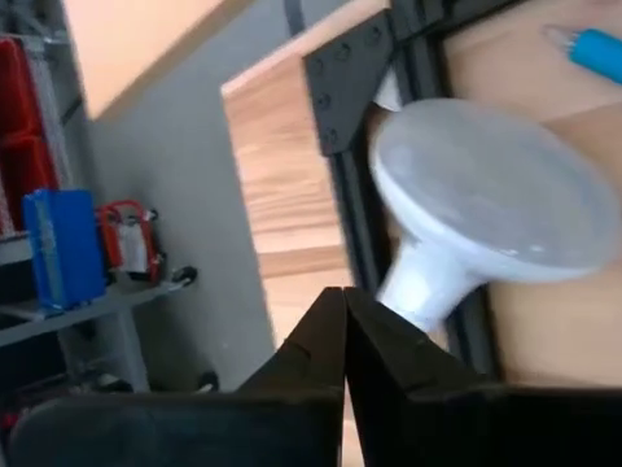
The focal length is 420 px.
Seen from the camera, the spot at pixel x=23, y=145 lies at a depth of 241.2 centimeters.
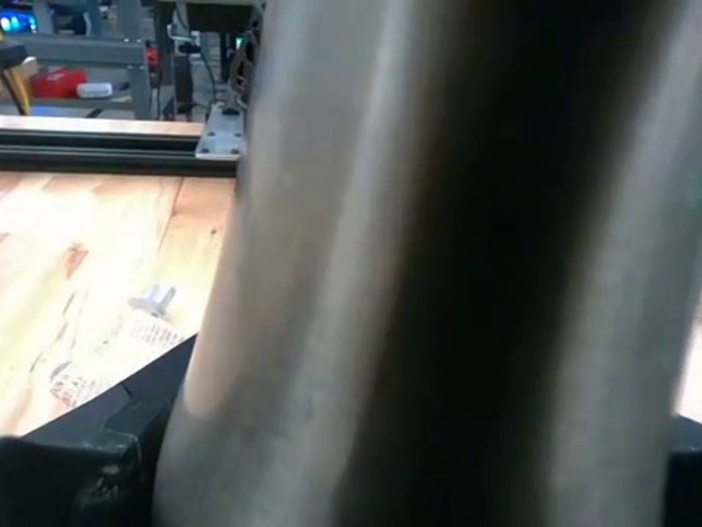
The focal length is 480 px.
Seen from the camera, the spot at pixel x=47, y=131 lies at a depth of 40.1 centimeters.
